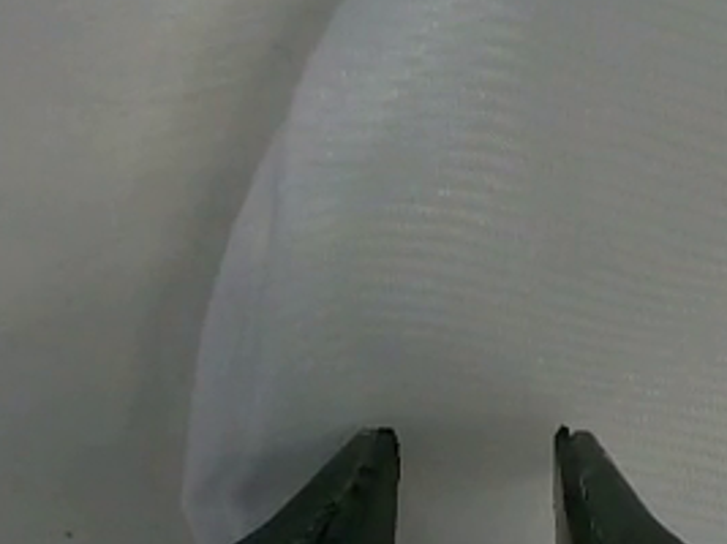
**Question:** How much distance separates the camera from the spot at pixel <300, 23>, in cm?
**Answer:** 14.1 cm

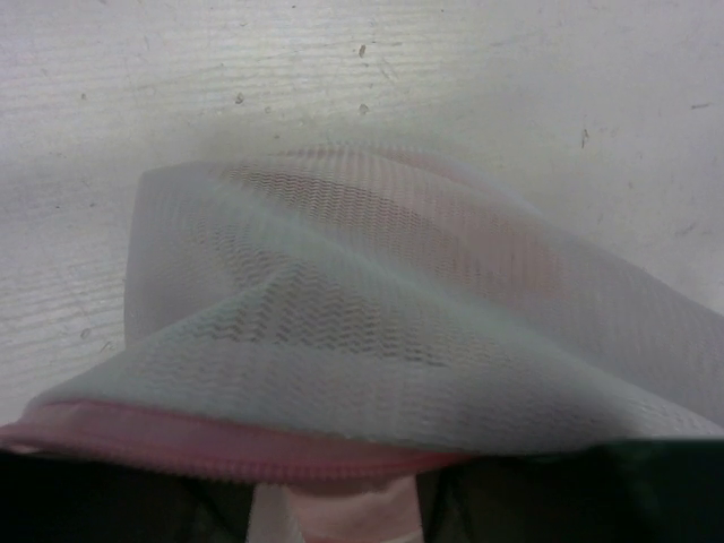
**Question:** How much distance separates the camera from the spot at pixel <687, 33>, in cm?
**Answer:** 18.5 cm

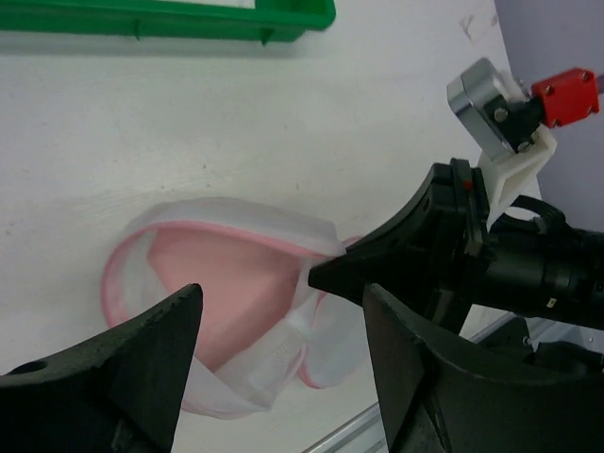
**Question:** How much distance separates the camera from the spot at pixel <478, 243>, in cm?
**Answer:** 17.4 cm

